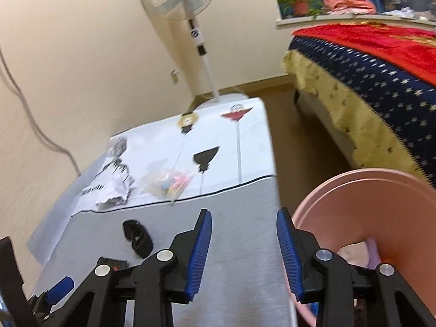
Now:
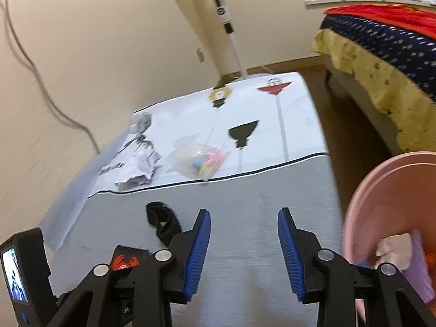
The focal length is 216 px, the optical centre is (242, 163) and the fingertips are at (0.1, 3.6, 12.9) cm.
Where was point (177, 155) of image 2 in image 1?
[148, 179]
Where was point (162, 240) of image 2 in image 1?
[137, 251]
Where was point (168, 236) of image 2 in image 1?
[142, 247]
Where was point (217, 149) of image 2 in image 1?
[182, 173]
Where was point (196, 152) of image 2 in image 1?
[164, 176]
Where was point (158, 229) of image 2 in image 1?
[133, 243]
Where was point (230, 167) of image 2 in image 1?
[193, 189]
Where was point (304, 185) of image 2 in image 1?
[252, 203]
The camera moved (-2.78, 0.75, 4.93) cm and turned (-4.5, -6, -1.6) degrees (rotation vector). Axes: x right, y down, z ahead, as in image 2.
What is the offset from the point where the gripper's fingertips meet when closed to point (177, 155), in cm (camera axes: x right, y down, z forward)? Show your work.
Same point in image 1: (148, 179)
Lens distortion: small
Without the rotation = (148, 179) rotated by (4.5, 6, 1.6) degrees = (174, 159)
Disparity in y = 159 - 155 = 4 px, too small to triangulate
Depth by eye ≈ 35.8 cm
Right of the camera ≈ -11.3 cm
Down from the camera ≈ -1.4 cm
From the fingertips = (right, down, depth) - fingertips = (-11.3, -1.4, 35.8) - (0.1, 3.6, 12.9) = (-11.4, -5.0, 22.9) cm
Between the fingers? no
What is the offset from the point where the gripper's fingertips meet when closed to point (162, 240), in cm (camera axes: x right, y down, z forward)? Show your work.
Same point in image 1: (137, 251)
Lens distortion: too large to triangulate
Depth by eye ≈ 22.3 cm
Right of the camera ≈ -9.2 cm
Down from the camera ≈ 8.7 cm
From the fingertips = (right, down, depth) - fingertips = (-9.2, 8.7, 22.3) - (0.1, 3.6, 12.9) = (-9.3, 5.1, 9.4) cm
Between the fingers? no
